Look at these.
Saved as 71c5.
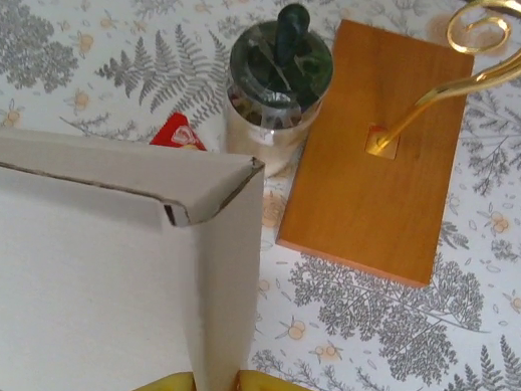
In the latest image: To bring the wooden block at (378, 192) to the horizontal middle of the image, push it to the left.
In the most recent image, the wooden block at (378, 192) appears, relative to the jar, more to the right.
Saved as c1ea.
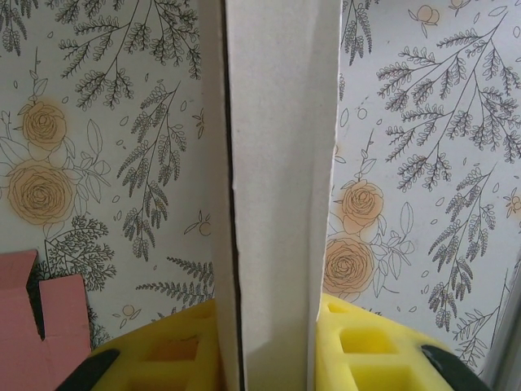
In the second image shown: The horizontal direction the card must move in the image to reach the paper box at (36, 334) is left.
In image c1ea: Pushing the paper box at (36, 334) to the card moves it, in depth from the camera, closer
